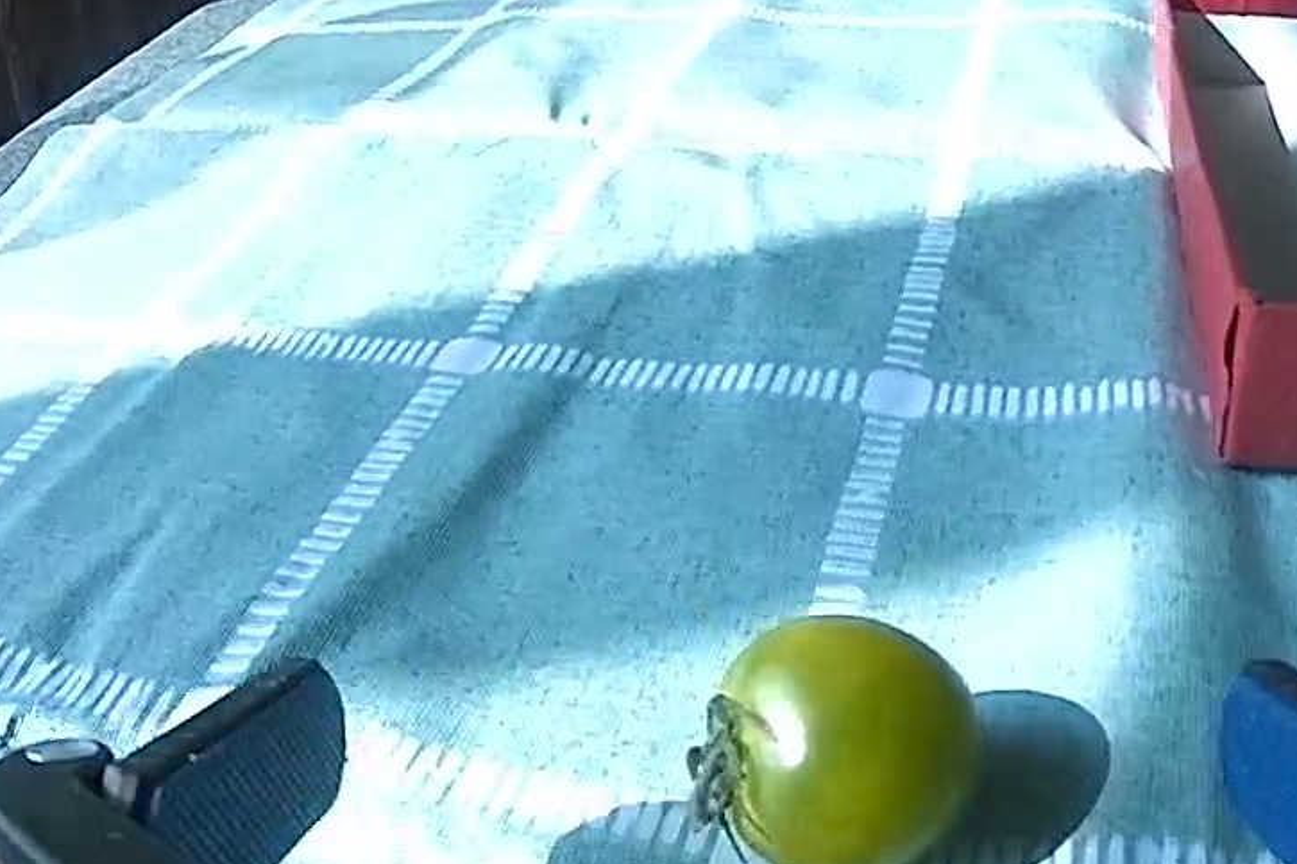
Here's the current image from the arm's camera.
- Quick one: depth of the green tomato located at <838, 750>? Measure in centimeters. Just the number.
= 15
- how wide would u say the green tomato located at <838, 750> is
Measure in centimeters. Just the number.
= 3
